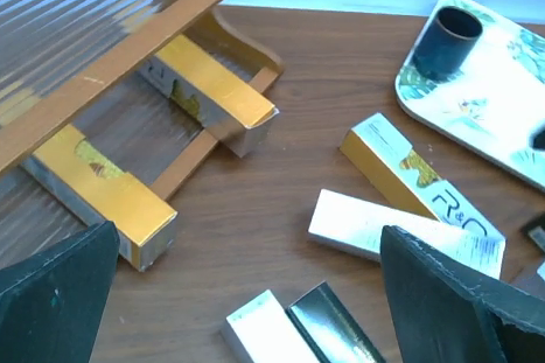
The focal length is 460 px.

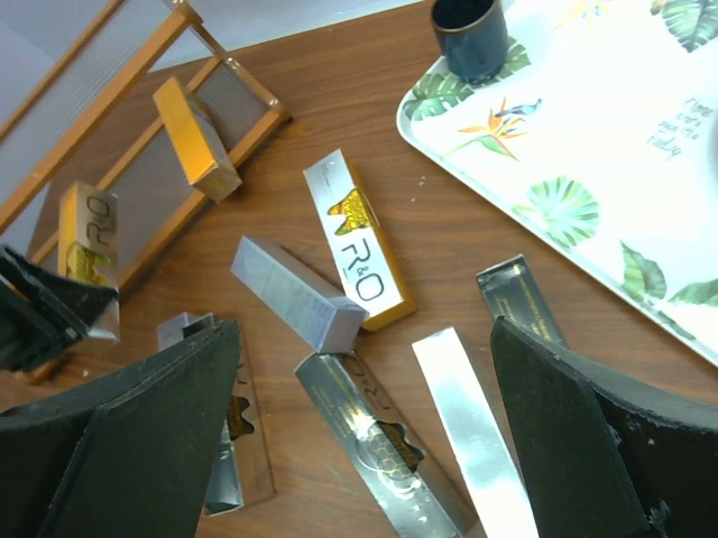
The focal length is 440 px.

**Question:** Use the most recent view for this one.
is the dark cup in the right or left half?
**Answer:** right

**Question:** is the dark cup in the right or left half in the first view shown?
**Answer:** right

